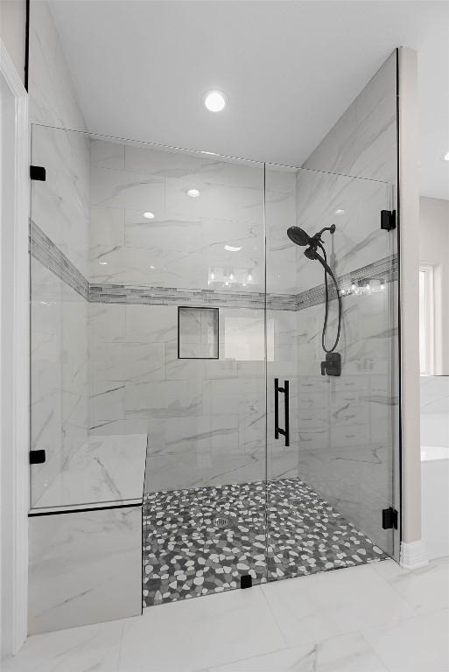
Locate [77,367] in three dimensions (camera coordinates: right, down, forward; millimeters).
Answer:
(-707, 154, 1759)

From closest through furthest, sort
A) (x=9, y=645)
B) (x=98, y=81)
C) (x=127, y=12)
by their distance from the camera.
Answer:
(x=9, y=645)
(x=127, y=12)
(x=98, y=81)

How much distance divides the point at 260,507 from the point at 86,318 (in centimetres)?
132

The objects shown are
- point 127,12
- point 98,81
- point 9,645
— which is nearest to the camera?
point 9,645

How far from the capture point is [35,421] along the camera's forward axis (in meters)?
1.51

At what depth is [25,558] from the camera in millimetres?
1397

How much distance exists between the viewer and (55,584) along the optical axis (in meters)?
1.44

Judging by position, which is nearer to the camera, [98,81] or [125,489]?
[125,489]

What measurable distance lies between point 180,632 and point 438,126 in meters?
3.32

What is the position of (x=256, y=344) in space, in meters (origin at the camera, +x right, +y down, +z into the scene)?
(0.16, 0.04, 1.86)

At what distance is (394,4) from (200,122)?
4.18 ft

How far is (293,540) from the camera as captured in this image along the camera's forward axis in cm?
193

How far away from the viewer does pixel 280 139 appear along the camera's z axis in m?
2.76

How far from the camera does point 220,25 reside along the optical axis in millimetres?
1831

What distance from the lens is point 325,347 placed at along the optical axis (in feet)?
6.44

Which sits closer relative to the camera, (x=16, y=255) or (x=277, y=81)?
(x=16, y=255)

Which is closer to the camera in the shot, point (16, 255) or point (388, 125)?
point (16, 255)

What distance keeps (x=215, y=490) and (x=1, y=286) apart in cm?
138

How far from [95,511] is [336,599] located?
3.60ft

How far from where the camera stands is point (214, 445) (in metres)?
1.89

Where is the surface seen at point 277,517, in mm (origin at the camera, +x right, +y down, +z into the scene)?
(279, 966, 1945)

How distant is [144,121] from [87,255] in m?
1.33

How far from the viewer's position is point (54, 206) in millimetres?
1664
